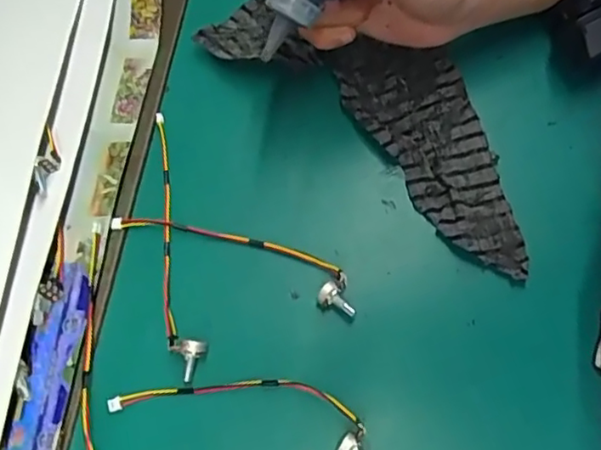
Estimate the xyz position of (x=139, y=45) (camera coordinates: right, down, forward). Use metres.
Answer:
(-0.117, -0.131, 0.439)

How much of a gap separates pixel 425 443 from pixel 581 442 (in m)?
0.09

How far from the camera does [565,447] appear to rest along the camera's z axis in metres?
0.35

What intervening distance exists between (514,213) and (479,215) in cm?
2.3

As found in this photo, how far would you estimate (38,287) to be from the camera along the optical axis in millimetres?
373

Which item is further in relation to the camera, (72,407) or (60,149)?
(60,149)

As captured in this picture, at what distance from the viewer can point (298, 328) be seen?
375mm

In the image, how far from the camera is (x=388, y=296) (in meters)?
0.38

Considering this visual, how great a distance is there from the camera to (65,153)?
40.2cm

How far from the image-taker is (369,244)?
39.0cm

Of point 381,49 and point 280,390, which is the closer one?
point 280,390

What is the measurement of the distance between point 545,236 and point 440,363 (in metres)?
0.10

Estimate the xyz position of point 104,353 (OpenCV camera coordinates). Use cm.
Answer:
(-11.9, 7.8, 37.0)

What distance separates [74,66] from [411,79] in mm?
235

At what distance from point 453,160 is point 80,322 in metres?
0.26

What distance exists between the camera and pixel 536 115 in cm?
40.9

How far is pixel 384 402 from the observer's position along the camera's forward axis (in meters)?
0.36

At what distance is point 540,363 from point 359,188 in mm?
154

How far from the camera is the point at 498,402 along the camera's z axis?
1.183 feet

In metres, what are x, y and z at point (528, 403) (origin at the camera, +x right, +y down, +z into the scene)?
(0.134, 0.105, 0.358)
